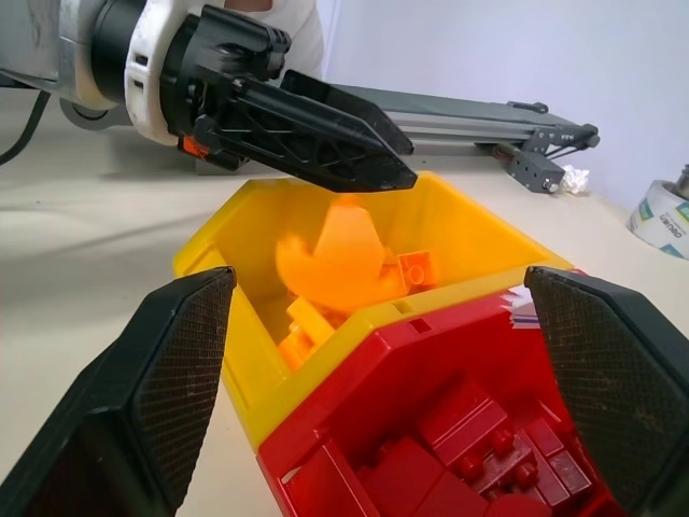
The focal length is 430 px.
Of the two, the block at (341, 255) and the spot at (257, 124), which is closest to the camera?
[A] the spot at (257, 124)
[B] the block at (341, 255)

A

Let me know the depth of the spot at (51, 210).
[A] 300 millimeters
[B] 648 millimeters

A

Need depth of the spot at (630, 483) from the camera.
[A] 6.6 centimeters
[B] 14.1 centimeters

A

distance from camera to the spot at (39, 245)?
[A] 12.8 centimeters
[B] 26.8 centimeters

B

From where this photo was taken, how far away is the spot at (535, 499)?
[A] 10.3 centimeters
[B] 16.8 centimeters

B

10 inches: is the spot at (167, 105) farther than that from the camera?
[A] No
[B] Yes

A

